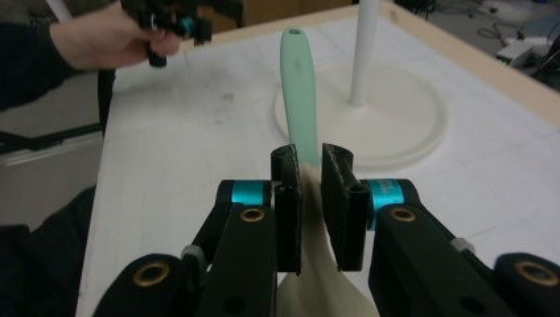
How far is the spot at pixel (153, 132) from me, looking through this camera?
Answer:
roughly 0.369 m
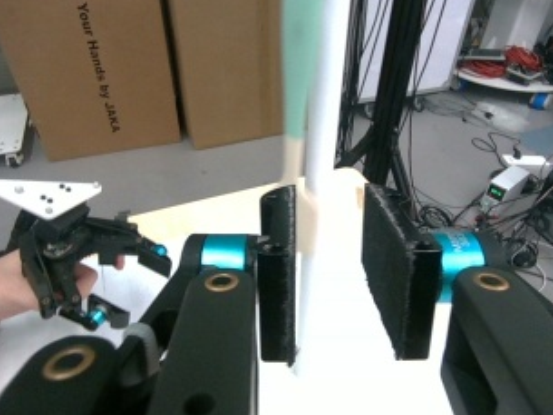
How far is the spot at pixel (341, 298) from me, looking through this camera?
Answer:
roughly 0.519 m
